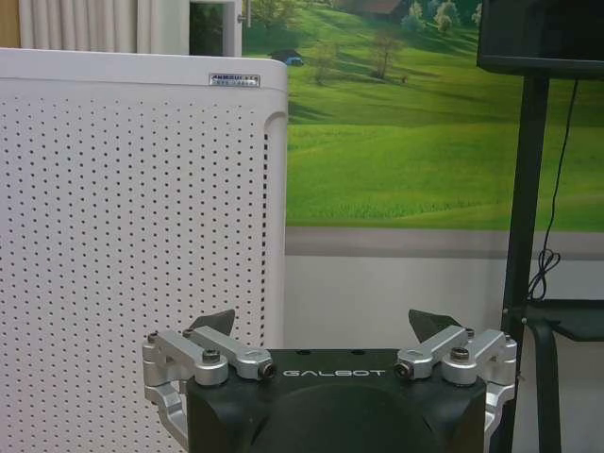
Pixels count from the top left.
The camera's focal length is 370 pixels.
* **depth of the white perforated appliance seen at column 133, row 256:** 53 centimeters
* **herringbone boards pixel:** Can't see any herringbone boards
